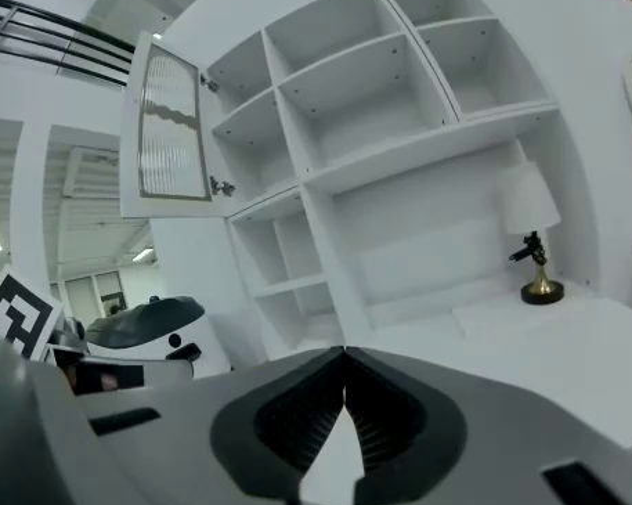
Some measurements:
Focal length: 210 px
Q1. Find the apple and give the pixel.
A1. Apple not visible.

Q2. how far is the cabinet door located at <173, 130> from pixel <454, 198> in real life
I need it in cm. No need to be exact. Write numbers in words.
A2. Ninety centimetres.

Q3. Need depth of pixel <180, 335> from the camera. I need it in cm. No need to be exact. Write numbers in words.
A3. Seventy-five centimetres.

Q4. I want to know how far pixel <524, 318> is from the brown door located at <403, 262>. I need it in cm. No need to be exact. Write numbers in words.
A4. No brown door in this image.

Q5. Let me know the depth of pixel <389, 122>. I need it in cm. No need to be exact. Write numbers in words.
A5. Sixty-four centimetres.

